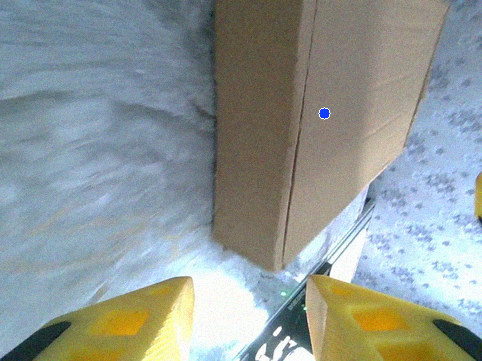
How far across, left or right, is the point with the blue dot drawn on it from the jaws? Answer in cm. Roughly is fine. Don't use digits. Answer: four centimetres to the right
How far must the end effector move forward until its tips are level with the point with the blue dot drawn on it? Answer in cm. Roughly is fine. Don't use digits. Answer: nine centimetres
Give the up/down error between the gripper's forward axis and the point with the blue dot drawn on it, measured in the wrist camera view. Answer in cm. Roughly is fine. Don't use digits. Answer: four centimetres up
